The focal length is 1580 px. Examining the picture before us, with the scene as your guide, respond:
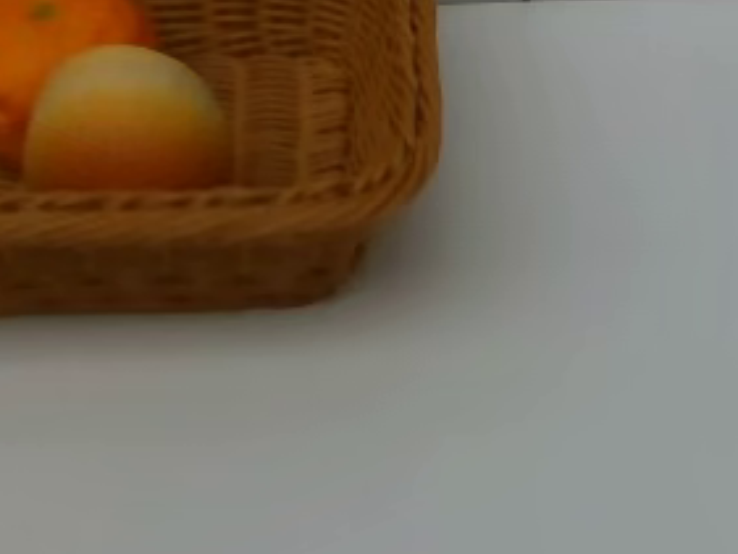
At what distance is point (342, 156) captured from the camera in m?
0.598

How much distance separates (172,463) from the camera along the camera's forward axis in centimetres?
50.7

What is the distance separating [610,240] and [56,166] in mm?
197

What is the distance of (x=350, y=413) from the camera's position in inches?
20.40

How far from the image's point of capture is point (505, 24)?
683 millimetres

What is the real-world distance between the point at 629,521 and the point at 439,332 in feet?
0.340

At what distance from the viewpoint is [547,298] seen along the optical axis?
55.4 centimetres

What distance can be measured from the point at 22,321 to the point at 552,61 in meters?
0.244

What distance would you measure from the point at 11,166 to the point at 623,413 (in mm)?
247

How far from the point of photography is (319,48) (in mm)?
647

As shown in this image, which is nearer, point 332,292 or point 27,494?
point 27,494

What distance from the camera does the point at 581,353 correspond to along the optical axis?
1.746 ft

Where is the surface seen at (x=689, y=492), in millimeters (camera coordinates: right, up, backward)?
(99, -66, -483)

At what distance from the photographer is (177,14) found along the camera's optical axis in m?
0.646

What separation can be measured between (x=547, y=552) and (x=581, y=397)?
6.6 centimetres

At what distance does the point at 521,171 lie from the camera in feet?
1.994

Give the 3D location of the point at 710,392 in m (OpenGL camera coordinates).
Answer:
(0.112, -0.038, -0.515)

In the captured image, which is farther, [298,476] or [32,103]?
[32,103]

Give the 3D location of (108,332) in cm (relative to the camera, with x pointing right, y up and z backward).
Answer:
(-9.0, -1.9, -55.5)

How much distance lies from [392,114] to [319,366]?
90mm
